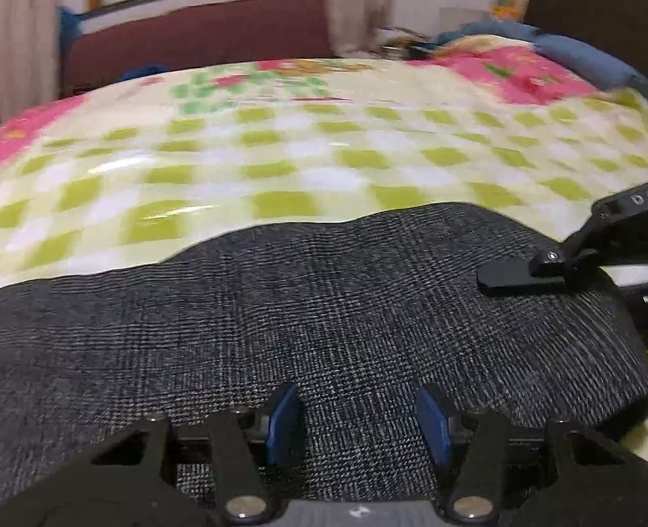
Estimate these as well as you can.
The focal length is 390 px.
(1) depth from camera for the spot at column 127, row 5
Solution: 66.8 inches.
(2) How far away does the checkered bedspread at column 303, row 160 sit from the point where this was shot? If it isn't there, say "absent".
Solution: I'd say 16.6 inches.
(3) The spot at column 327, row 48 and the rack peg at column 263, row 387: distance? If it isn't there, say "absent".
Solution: absent
